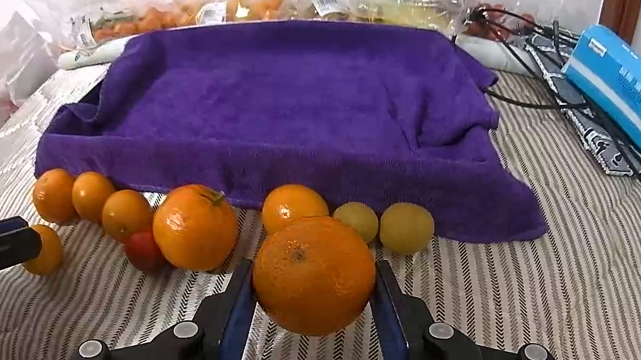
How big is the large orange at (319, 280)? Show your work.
Real span ≈ 3.9 cm
Edges: (272, 233), (356, 317)
Apparent span = √((356 - 272)² + (317 - 233)²) = 119 px
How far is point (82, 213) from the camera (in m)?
0.17
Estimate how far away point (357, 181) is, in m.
0.17
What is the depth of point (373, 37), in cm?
29.8
